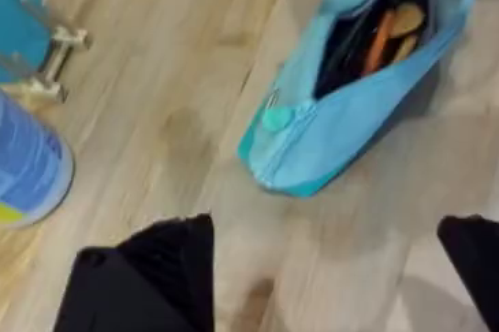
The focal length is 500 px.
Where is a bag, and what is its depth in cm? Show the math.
Position in the image: (311, 131)
Edge pixels: (314, 18), (404, 96)
Span in pixels = sqrt((404 - 314)**2 + (96 - 18)**2) = 119 px
Physical span ~ 9.0 cm
Depth = focal length * physical span / span in pixels = 500 * 9.0 / 119 = 37.8 cm
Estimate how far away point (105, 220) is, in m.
0.468
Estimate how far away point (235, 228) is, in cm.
43.2
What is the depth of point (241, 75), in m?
0.485
